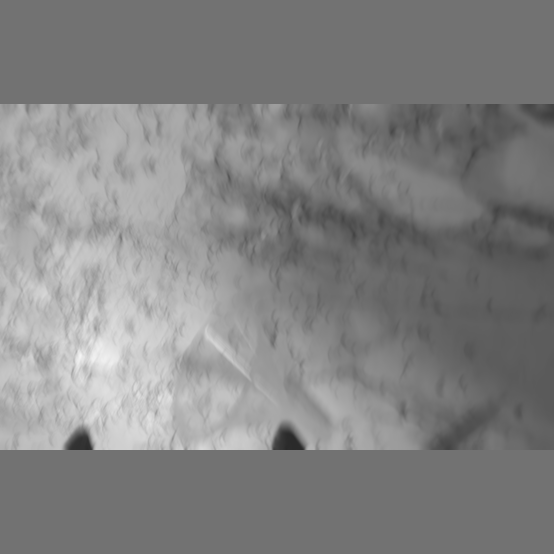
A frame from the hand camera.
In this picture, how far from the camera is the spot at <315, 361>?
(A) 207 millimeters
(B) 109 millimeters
(A) 207 millimeters
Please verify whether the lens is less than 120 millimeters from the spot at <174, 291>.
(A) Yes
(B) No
(B) No
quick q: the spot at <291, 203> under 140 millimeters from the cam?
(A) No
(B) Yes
(A) No
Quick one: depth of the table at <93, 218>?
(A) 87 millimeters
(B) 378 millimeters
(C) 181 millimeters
(C) 181 millimeters
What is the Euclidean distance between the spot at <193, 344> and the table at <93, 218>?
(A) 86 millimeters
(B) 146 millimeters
(A) 86 millimeters
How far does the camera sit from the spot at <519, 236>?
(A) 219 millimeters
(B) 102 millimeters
(A) 219 millimeters
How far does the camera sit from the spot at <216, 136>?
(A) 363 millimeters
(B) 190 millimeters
(B) 190 millimeters
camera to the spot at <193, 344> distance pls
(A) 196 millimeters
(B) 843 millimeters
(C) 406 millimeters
(A) 196 millimeters
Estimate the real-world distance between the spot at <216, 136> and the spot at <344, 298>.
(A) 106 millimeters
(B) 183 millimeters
(A) 106 millimeters
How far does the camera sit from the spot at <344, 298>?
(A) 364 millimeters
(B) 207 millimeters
(B) 207 millimeters
